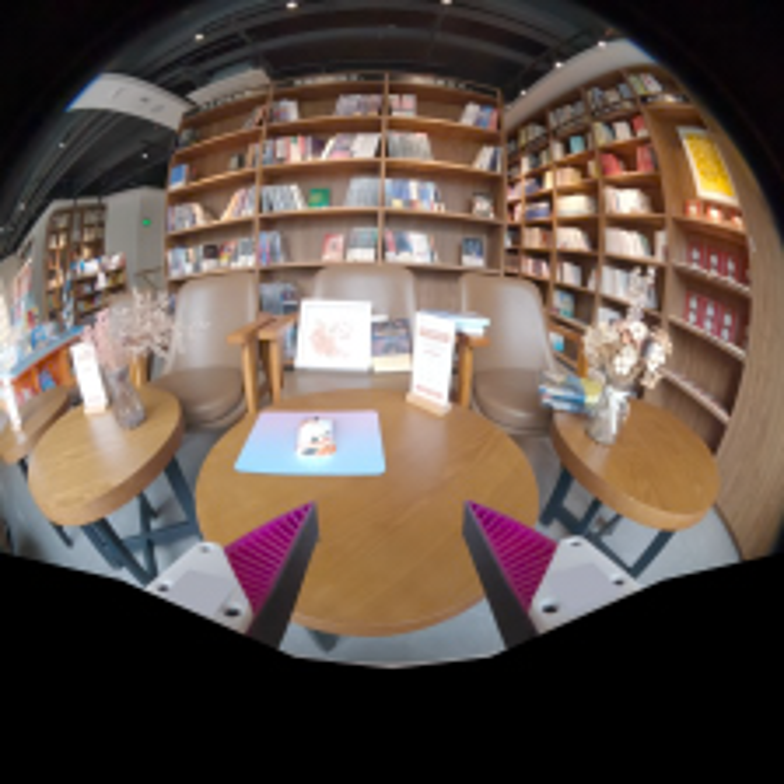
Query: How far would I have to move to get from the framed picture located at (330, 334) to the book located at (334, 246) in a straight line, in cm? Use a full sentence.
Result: The segment joining the framed picture located at (330, 334) and the book located at (334, 246) has a length of 123.6 cm.
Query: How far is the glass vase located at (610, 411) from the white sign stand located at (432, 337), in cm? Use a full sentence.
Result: From the glass vase located at (610, 411) to the white sign stand located at (432, 337) it is 43.5 cm.
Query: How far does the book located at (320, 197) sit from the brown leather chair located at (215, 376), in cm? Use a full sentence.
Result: Measured point to point, the brown leather chair located at (215, 376) and the book located at (320, 197) are 155.4 cm apart.
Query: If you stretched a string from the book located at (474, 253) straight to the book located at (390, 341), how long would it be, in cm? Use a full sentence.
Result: The book located at (390, 341) lies at a distance from the book located at (474, 253) of about 131.4 cm.
